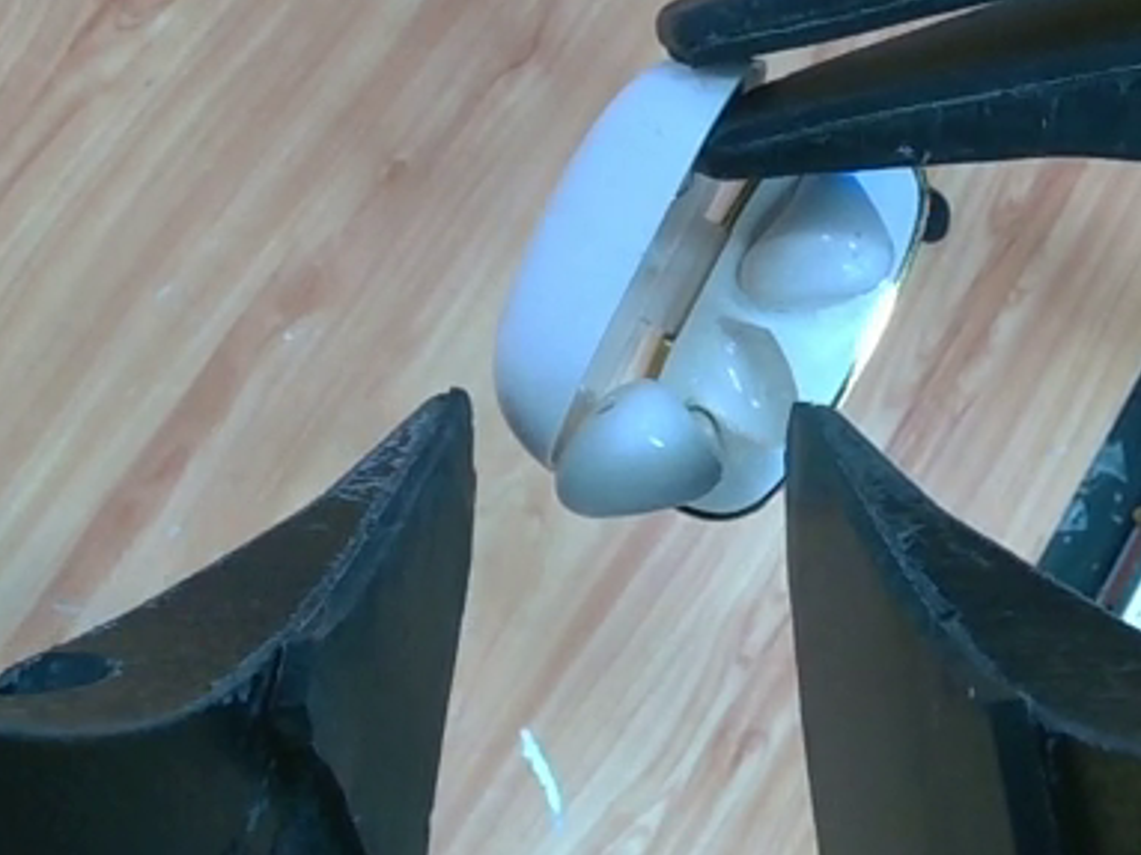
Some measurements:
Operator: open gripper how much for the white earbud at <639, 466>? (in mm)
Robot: Looks like 19mm.
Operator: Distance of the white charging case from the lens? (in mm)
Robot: It's roughly 153mm from the lens.
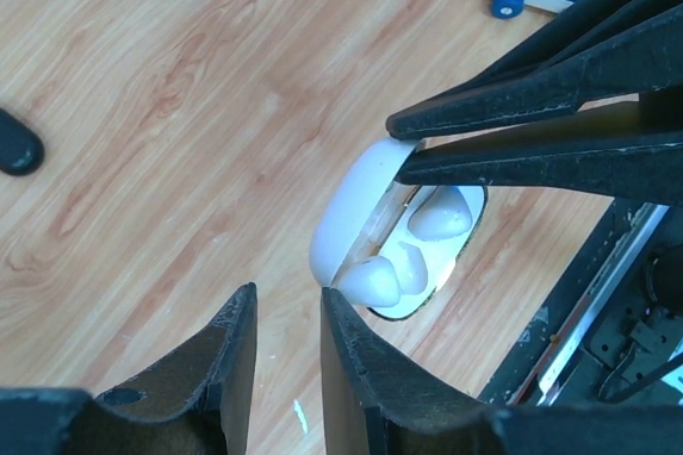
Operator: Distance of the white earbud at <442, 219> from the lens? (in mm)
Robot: It's roughly 150mm from the lens.
